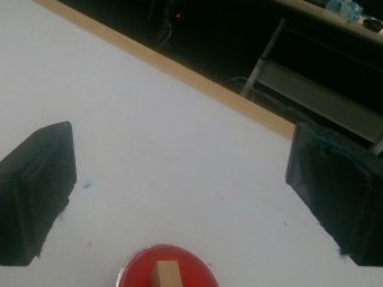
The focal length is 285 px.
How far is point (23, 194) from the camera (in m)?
0.063
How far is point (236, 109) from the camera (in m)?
0.490
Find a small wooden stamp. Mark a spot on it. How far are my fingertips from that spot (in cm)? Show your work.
Where the fingertips would meet: pixel (181, 145), depth ≈ 11.2 cm
Small wooden stamp: pixel (166, 274), depth ≈ 18.5 cm
Forward = object depth - fingertip depth = 18.5 - 11.2 = 7.3 cm
Right of the fingertips ≈ -0.4 cm
Down from the fingertips ≈ 8.8 cm
Straight-line distance = √(forward² + right² + down²) = √(7.3² + (-0.4)² + 8.8²) = 11.4 cm
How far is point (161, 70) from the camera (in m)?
0.524
